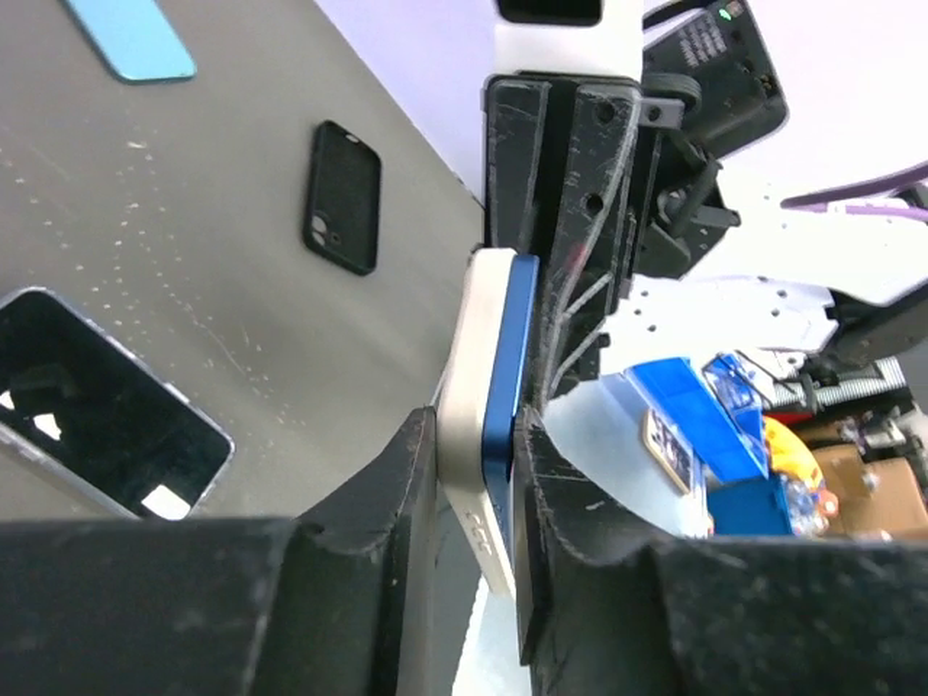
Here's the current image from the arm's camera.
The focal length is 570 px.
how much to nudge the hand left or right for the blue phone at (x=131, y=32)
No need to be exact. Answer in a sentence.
With respect to the gripper tips, the lateral displacement of the blue phone at (x=131, y=32) is 0.26 m left.
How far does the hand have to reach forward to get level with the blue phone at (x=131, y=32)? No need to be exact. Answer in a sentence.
The approach depth from the fingertips to the blue phone at (x=131, y=32) is about 0.36 m.
